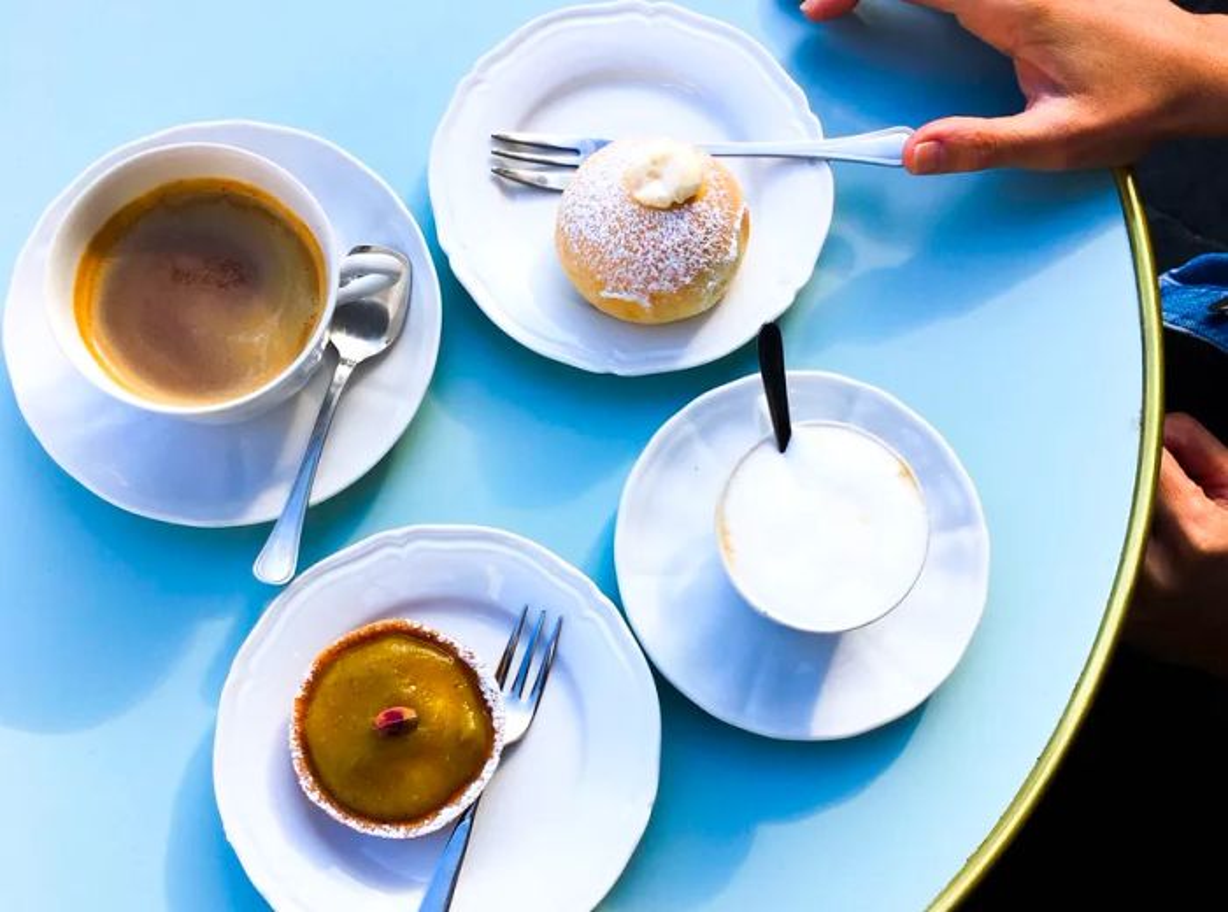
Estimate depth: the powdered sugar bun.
706 mm
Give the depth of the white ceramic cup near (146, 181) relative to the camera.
685 mm
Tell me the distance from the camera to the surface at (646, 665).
680 mm
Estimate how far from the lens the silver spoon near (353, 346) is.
706 mm
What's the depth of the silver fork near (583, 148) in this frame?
748 mm
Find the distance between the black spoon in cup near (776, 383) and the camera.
676 mm
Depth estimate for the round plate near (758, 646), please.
697 mm
